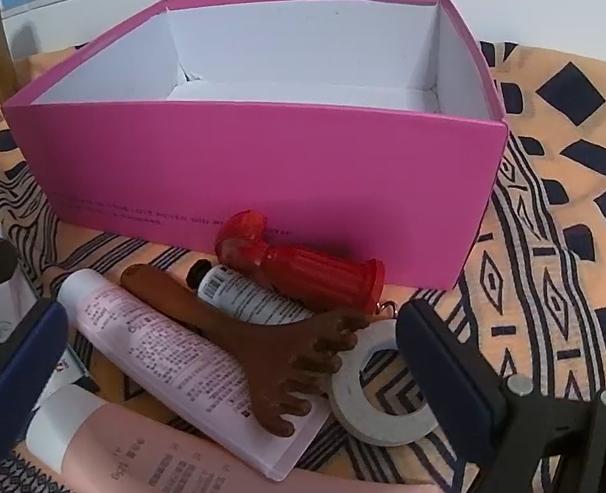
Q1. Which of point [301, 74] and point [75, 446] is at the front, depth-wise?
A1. Point [75, 446]

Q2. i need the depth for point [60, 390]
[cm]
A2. 14.4cm

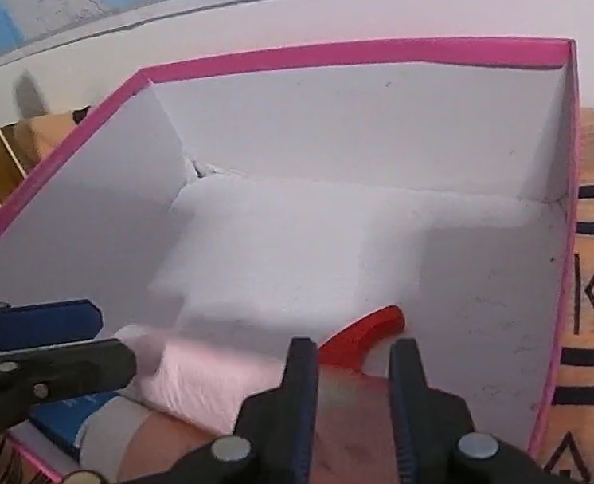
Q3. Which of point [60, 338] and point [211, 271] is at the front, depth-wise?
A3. Point [60, 338]

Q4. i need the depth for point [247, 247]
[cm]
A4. 32.1cm

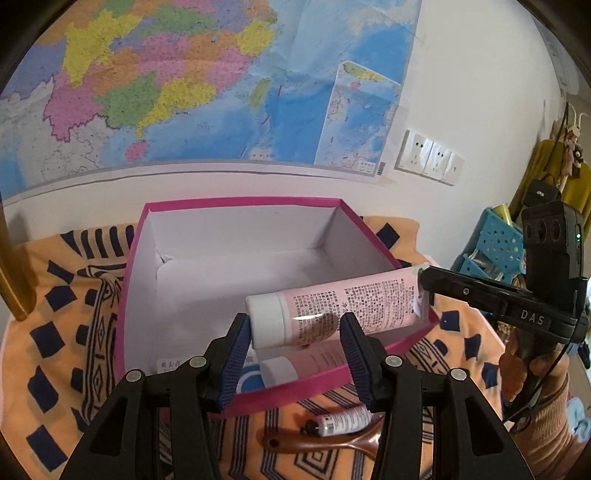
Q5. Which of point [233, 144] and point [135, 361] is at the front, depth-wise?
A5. Point [135, 361]

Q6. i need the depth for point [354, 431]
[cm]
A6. 18.5cm

